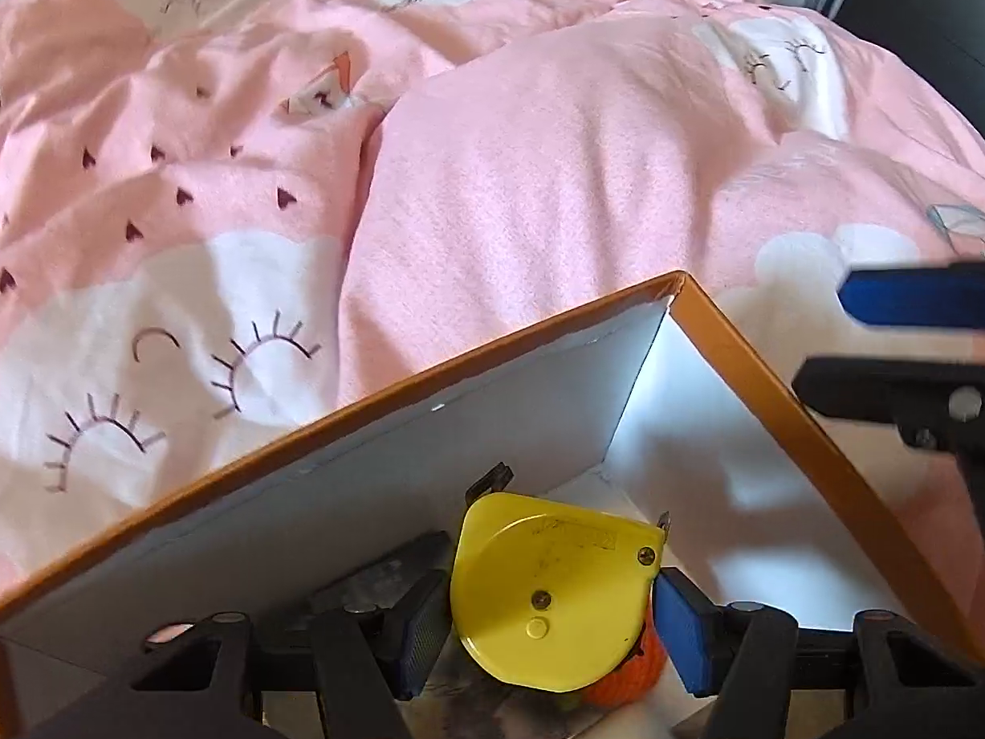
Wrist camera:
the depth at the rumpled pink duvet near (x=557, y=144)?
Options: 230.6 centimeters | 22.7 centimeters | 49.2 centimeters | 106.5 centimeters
22.7 centimeters
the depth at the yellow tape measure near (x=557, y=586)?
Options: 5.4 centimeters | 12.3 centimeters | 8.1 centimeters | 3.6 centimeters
12.3 centimeters
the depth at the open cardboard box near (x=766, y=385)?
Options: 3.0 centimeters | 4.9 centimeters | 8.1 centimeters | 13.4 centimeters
13.4 centimeters
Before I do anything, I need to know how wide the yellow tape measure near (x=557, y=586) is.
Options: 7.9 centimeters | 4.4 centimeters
4.4 centimeters
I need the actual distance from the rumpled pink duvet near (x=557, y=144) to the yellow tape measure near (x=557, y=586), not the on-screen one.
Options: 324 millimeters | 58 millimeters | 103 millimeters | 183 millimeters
183 millimeters
